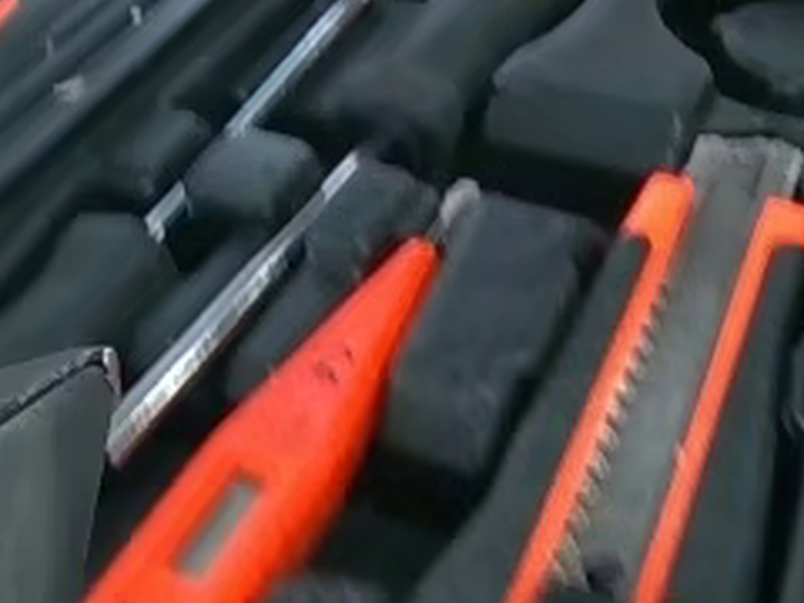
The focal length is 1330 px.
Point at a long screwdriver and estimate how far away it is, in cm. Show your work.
Position in the image: (246, 510)
Opposite edges: (172, 486), (292, 571)
Size in the image = √((292 - 172)² + (571 - 486)²) = 147 px
Real size ≈ 1.9 cm
Distance from the camera = focal length × real size / size in the image = 1330 × 1.9 / 147 = 17.2 cm
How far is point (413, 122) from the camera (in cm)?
23.1
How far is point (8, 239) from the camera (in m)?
0.207
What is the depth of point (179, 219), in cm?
21.7
